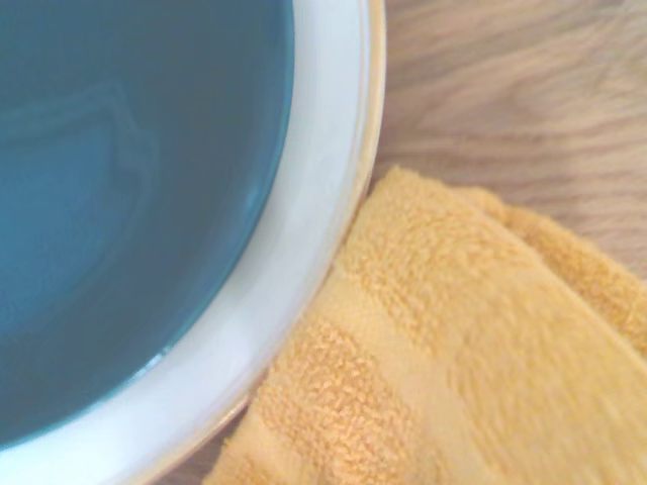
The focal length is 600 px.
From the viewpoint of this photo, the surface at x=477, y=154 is 178 mm away.
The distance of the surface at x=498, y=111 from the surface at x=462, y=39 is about 24 mm.
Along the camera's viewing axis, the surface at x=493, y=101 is 178 mm out.
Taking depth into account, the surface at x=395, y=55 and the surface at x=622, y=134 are 70 mm apart.
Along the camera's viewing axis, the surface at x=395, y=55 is 178 mm out.
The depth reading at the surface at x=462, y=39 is 179 mm.
